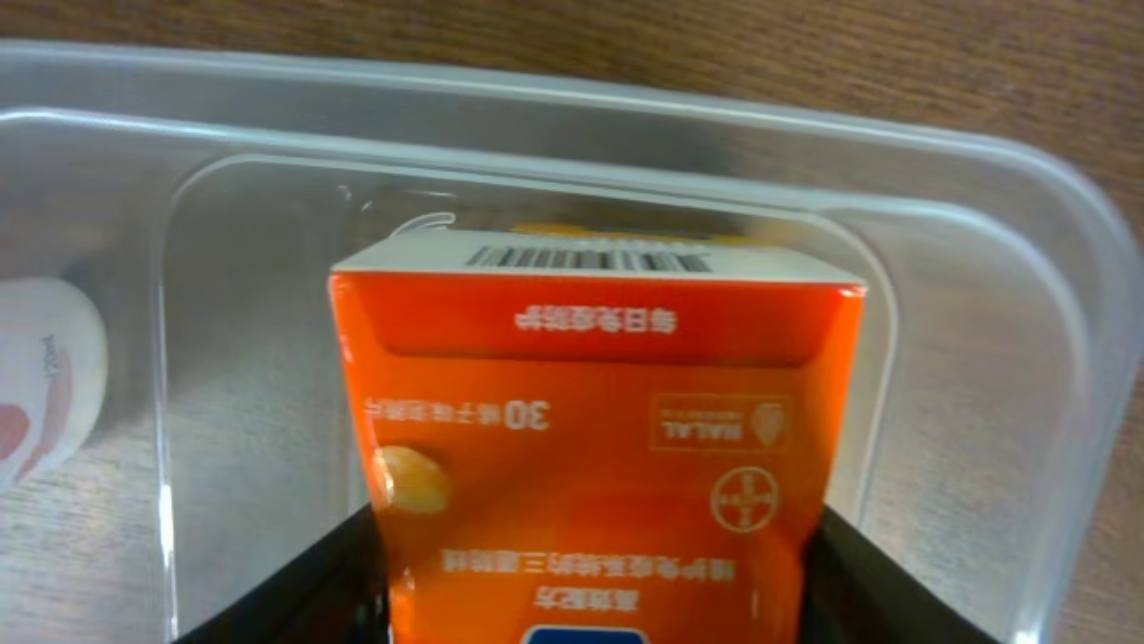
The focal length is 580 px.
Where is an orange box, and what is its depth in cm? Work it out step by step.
Position in the image: (597, 378)
Endpoints: (360, 437), (837, 437)
Size in pixels = 837 − 360 = 477 px
Actual size ≈ 6.2 cm
Depth = focal length × actual size ÷ size in pixels = 580 × 6.2 ÷ 477 = 7.5 cm
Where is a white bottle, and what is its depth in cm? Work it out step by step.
Position in the image: (54, 338)
Endpoints: (53, 279), (53, 466)
Size in pixels = 466 − 279 = 187 px
Actual size ≈ 5.5 cm
Depth = focal length × actual size ÷ size in pixels = 580 × 5.5 ÷ 187 = 17.1 cm
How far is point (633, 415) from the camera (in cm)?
7.4
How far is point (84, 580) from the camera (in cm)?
19.3
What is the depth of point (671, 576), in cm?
7.7
